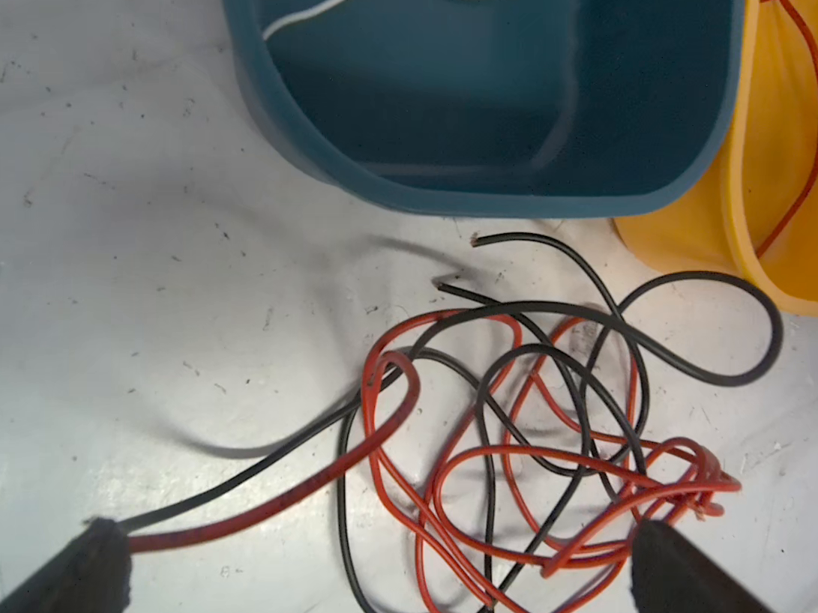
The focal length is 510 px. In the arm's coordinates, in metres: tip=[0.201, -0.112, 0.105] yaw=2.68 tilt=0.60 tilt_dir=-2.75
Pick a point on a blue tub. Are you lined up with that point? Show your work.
Blue tub: at (546, 100)
Spot straight below the gripper: (273, 415)
Offset right in the image ≈ 0.112 m
Offset up in the image ≈ 0.112 m
Image right, in the arm's axes = (cos(yaw), sin(yaw)) = (cos(2.68), sin(2.68)) = (-0.895, 0.445)
Image up, in the arm's axes = (-sin(yaw), cos(yaw)) = (-0.445, -0.895)
Move = offset right × image right + offset up × image up = 0.112 × (-0.895, 0.445) + 0.112 × (-0.445, -0.895) = (-0.150, -0.050) m
Target = tip + move = (0.201, -0.112) + (-0.150, -0.050) = (0.051, -0.162) m
Distance to move = √((-0.150)² + (-0.050)²) = 0.158 m
Lined up (within 0.02 m)? 0.158 ≥ 0.02, so no
